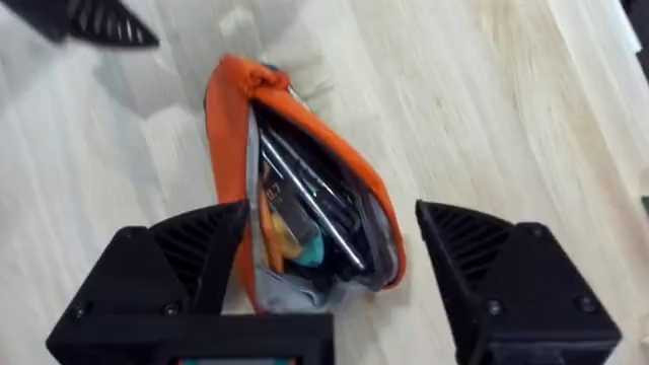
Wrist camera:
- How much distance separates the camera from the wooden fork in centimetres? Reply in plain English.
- I can't spot any wooden fork.
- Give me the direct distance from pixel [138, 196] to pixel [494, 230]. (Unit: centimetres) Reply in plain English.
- Approximately 29.7 centimeters.
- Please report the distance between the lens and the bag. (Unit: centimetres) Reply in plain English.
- Depth: 31.1 centimeters.
